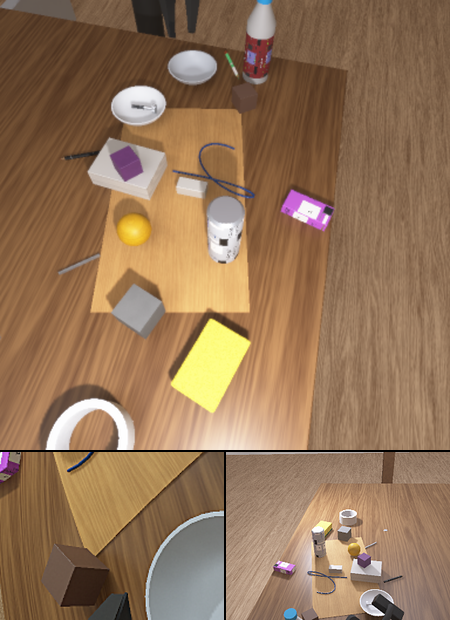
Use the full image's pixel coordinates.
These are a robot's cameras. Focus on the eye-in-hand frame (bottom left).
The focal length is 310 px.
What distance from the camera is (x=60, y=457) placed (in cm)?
37.4

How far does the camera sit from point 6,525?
46.4 cm

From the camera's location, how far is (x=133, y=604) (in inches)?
10.11

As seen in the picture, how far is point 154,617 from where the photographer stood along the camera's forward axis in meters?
0.208

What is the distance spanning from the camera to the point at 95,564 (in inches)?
10.91

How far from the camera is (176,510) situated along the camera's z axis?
237 mm

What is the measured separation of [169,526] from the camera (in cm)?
24.0

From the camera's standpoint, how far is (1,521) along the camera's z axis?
480mm
